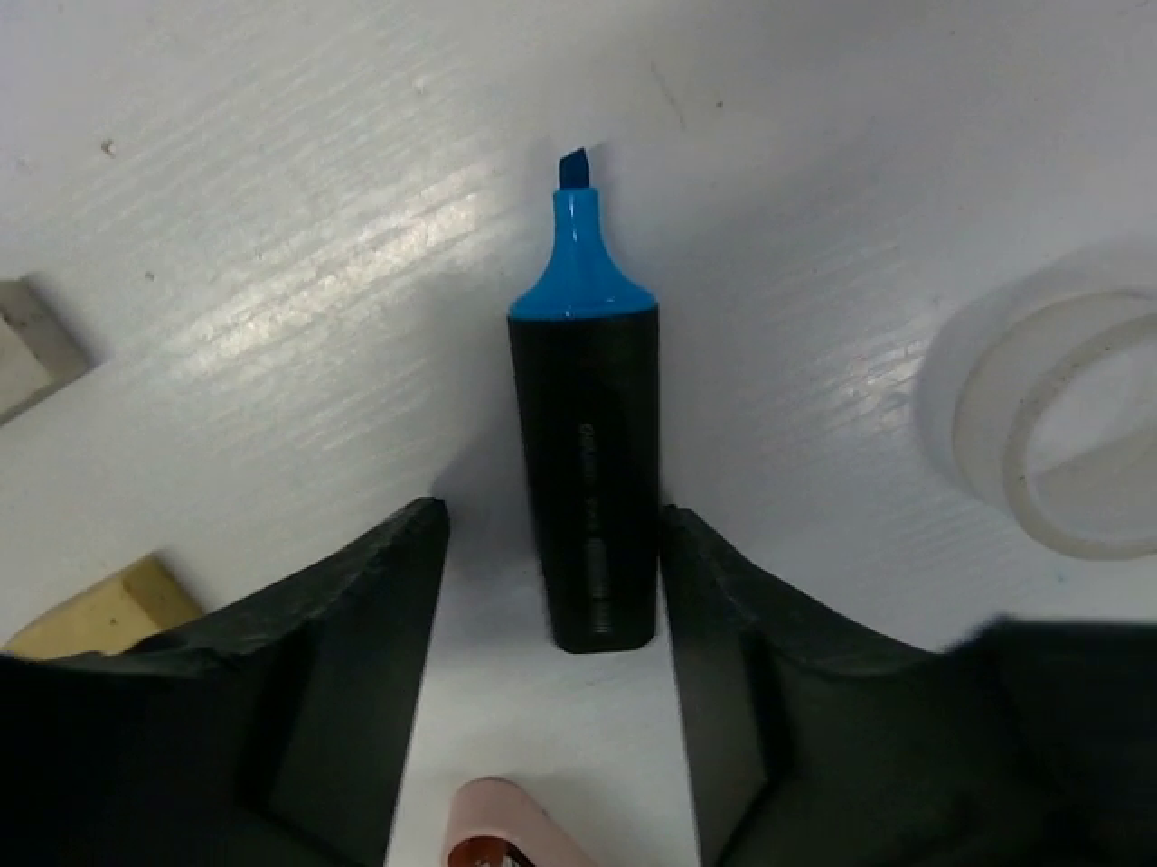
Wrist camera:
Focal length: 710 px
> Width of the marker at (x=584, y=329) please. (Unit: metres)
0.026 m wide.
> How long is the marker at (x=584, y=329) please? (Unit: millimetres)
It measures roughly 99 mm.
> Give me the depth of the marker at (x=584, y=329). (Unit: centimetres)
Close to 12.4 cm.
